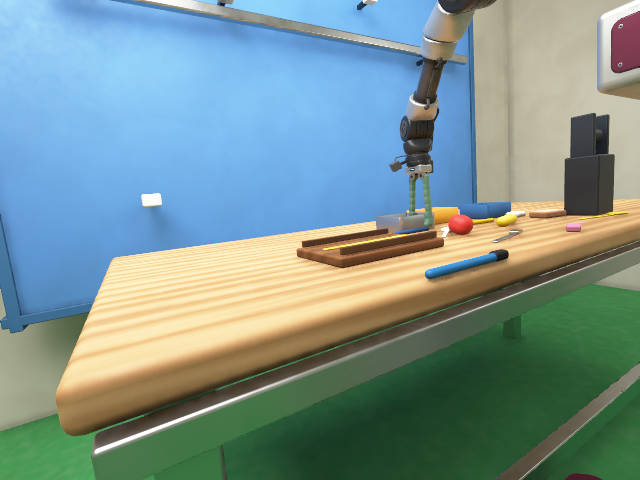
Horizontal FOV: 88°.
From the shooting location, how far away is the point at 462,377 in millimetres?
1564

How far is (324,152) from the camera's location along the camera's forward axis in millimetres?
1846

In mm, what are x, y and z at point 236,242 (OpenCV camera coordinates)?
(-277, 8, 1092)

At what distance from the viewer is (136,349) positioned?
305 mm

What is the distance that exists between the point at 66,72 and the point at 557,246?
168.9 centimetres

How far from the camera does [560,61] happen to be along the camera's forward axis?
2.711 meters

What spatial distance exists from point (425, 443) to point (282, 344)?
1.126 metres

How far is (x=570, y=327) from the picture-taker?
198.4 cm

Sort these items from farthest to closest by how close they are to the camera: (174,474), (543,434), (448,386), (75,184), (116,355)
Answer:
(448,386)
(75,184)
(543,434)
(174,474)
(116,355)

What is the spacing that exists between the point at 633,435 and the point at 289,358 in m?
1.473

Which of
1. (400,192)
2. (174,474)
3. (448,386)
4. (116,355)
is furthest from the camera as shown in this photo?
(400,192)

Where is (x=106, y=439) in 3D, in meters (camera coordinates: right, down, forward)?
(-0.169, 0.158, 0.260)

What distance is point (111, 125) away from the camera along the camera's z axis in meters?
1.345

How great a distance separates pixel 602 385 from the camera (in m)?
1.417

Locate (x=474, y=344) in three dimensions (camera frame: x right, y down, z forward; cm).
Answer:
(88.1, 59.6, 187.6)

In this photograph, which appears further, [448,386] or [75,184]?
[448,386]

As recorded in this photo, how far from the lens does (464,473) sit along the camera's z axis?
1.043m

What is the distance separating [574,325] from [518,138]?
6.061ft

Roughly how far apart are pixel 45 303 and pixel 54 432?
604 mm

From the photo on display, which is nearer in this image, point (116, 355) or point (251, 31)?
point (116, 355)

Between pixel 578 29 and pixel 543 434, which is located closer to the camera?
pixel 543 434

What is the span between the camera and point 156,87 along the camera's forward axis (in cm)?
141.5

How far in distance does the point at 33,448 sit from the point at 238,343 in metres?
1.655
